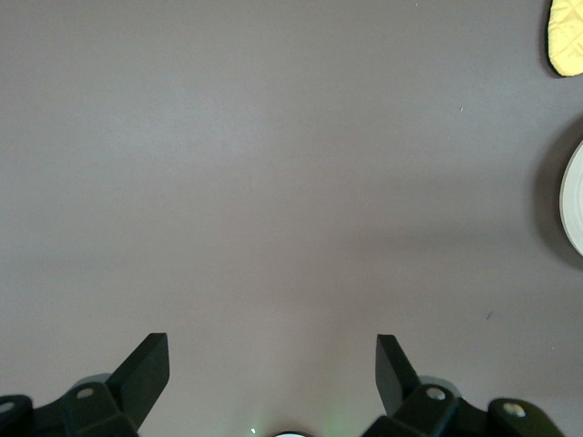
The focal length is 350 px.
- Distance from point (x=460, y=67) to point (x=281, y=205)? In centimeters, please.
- 37.2 cm
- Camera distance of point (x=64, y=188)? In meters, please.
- 0.642 m
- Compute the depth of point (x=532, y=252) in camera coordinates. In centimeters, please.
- 62.9 cm
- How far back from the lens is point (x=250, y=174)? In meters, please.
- 0.621 m
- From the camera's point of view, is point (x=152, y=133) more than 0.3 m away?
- yes
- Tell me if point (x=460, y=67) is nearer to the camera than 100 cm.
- yes
